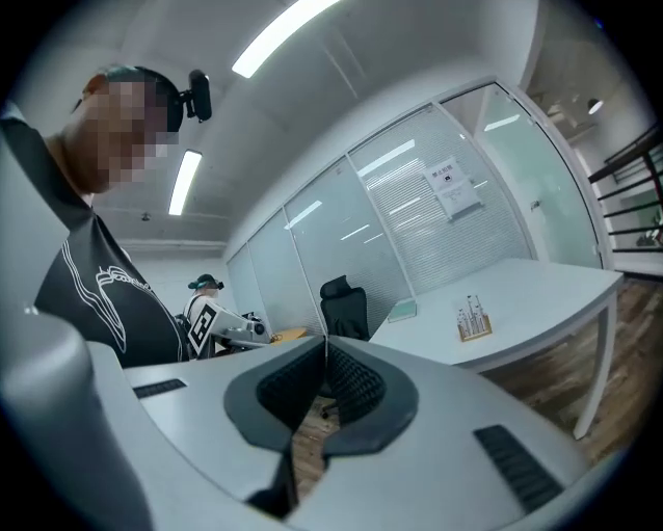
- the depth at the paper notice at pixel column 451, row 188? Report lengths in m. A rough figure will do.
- I'd say 1.06 m.
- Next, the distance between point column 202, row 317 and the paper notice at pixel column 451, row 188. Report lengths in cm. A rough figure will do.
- My estimate is 165 cm.
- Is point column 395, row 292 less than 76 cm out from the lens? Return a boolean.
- false
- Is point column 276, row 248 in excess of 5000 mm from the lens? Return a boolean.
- false
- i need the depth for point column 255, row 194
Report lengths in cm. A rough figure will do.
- Estimated at 255 cm.
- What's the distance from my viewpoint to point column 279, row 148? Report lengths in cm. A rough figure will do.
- About 214 cm.
